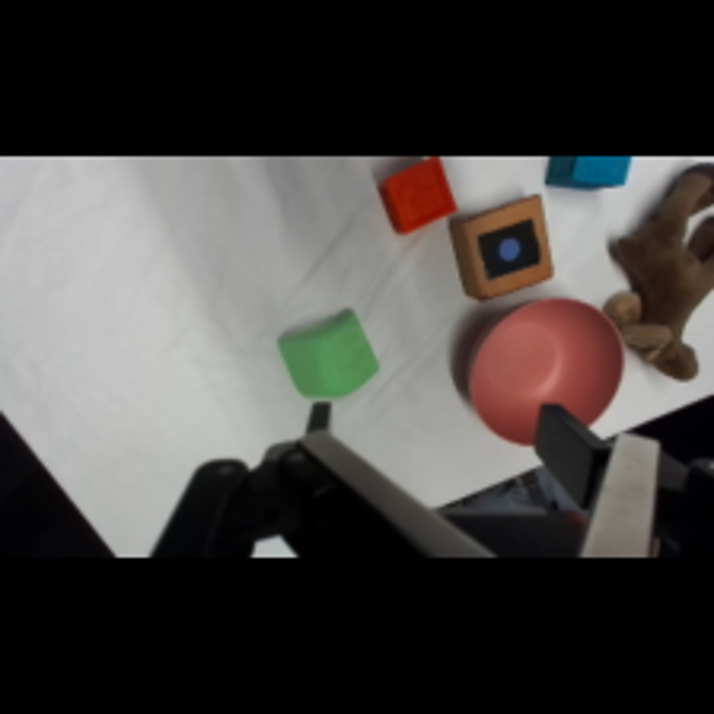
Give me the width of the green triangle, please. Use cm.
around 10.1 cm
I need the actual distance from the green triangle located at (329, 355) to the brown plush toy located at (667, 272), not the on-screen one. Use cm.
around 38.0 cm
Quick one: depth of the green triangle (cm)?
around 42.2 cm
